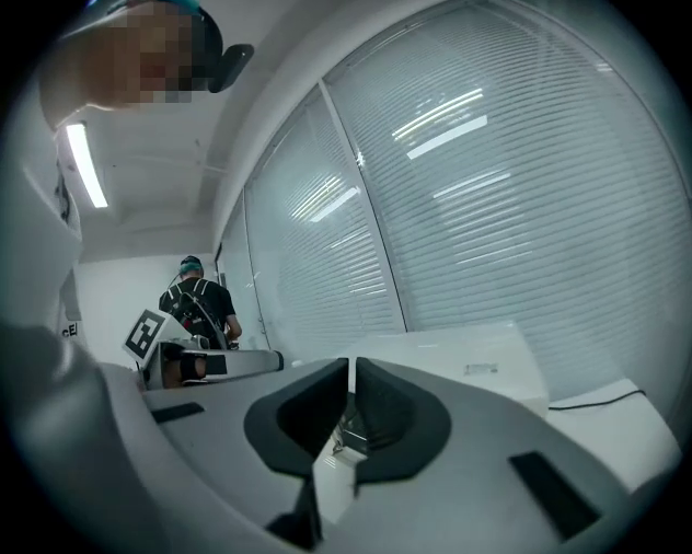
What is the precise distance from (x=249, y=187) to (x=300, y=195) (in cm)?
85.3

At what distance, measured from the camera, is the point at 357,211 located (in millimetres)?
549

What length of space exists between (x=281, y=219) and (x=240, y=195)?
900 mm

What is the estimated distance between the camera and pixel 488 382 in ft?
0.439

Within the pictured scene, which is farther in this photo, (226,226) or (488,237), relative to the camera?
(226,226)

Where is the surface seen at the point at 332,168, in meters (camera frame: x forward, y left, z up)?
(0.605, 0.058, 0.448)

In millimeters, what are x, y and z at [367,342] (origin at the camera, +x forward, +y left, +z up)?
(491, -66, -203)

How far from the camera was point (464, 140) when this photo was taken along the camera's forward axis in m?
0.299

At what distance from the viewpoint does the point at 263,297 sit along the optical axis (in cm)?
112.9

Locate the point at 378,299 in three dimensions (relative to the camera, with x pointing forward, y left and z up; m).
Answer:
(0.533, -0.106, -0.074)

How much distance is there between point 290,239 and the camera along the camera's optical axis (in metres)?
0.829

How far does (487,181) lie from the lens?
0.288 m

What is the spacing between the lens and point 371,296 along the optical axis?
547 mm

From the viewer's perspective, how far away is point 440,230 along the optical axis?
1.267ft

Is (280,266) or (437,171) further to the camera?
(280,266)

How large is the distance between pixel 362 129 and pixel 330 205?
1.054 feet

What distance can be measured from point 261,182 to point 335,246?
935mm

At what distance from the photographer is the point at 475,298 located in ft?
1.124

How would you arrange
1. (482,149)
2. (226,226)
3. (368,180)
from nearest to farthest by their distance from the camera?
(482,149) → (368,180) → (226,226)

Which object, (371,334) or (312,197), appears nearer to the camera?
(371,334)

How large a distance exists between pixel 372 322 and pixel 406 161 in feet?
1.733

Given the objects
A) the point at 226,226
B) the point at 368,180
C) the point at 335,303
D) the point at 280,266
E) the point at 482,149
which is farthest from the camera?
the point at 226,226

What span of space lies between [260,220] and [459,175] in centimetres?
117.8
